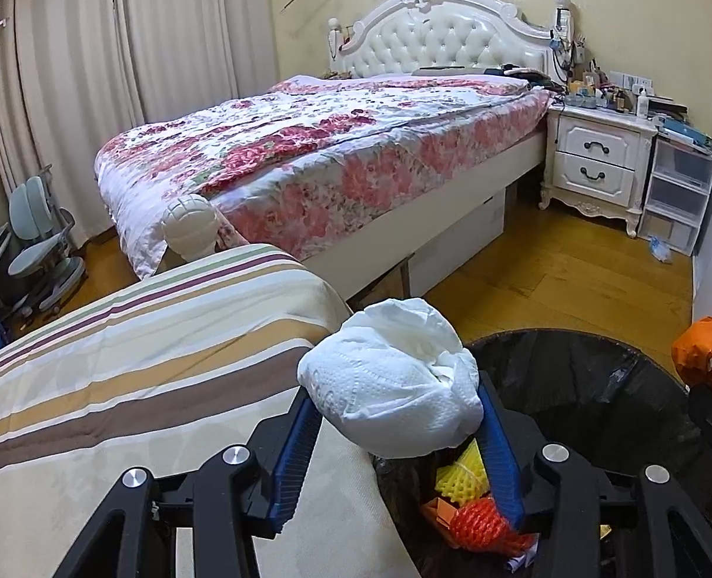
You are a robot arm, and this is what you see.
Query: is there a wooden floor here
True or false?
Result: True
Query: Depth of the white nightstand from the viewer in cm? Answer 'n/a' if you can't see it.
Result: Estimated at 130.6 cm.
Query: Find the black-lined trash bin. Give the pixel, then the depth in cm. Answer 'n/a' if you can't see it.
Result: (595,371), 26.6 cm
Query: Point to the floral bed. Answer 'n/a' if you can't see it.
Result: (319,154)
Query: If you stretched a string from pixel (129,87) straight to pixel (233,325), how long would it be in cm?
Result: Around 280.6 cm.
